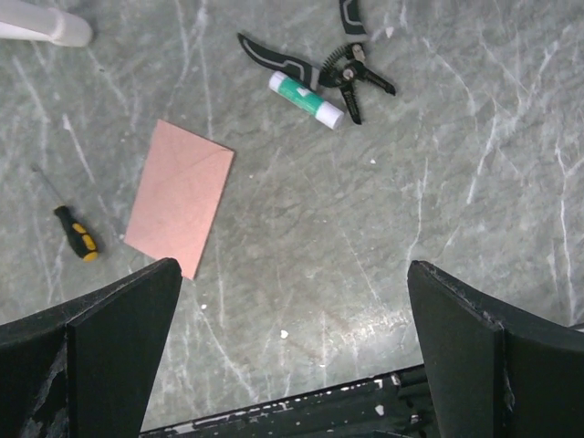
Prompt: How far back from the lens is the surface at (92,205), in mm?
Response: 529 mm

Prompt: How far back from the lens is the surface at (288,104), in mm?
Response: 415 mm

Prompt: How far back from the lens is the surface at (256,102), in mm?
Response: 427 mm

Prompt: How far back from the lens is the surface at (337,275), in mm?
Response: 423 mm

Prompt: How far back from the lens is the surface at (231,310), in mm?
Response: 476 mm

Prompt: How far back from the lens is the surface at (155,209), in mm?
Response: 491 mm

